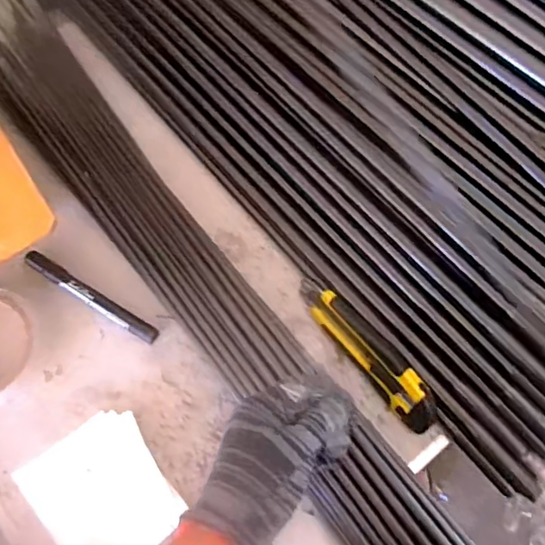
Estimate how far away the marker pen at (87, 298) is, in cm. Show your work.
Edges: (26, 254), (156, 339)
Real span across the view ~ 13.6 cm
Span in pixels = sqrt((156 - 26)**2 + (339 - 254)**2) = 155 px
Focal length ~ 550 px
Distance from the camera = focal length * real span / span in pixels = 550 * 13.6 / 155 = 48.3 cm
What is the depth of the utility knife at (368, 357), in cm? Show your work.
Edges: (306, 279), (432, 425)
Real span across the view ~ 16.6 cm
Span in pixels = sqrt((432 - 306)**2 + (425 - 279)**2) = 193 px
Distance from the camera = focal length * real span / span in pixels = 550 * 16.6 / 193 = 47.3 cm
